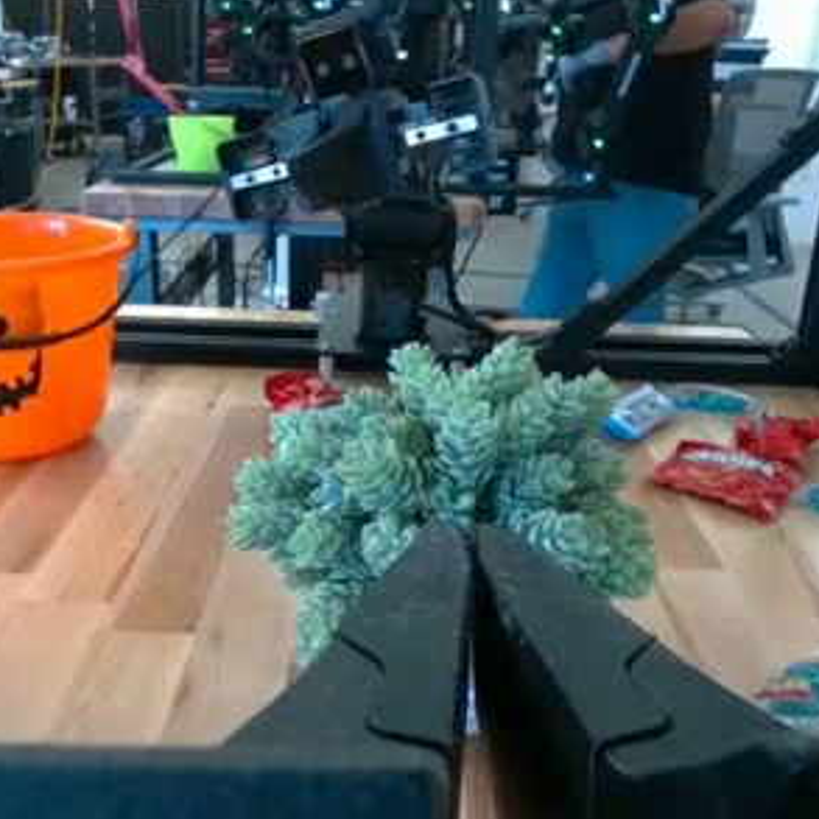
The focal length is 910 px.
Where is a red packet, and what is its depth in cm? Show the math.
Position in the image: (716, 473)
Opposite edges: (671, 456), (790, 497)
Apparent size = sqrt((790 - 671)^2 + (497 - 456)^2) = 126 px
Real size: about 7.7 cm
Depth = focal length * real size / apparent size = 910 * 7.7 / 126 = 55.6 cm
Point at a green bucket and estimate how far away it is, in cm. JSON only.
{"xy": [197, 129], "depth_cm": 200.3}
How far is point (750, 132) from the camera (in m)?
3.291
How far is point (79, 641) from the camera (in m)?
0.402
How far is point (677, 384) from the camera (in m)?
0.762
